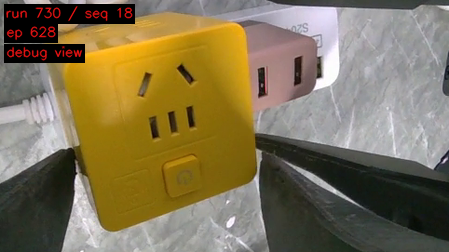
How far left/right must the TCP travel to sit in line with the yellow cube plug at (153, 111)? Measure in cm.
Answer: Left by 0.3 centimetres.
